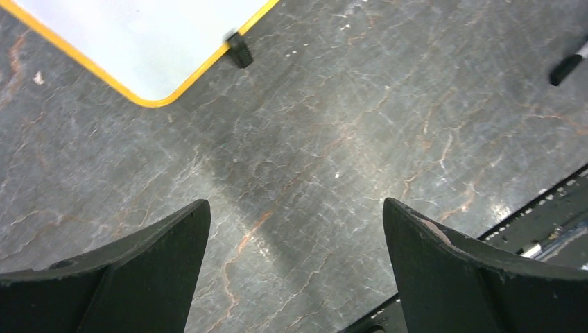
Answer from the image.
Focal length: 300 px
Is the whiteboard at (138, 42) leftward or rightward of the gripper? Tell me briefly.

Hmm, left.

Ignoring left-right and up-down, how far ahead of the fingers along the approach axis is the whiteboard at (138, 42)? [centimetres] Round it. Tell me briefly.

14 cm more.

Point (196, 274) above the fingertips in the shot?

No.

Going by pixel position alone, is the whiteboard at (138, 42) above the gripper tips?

Yes.

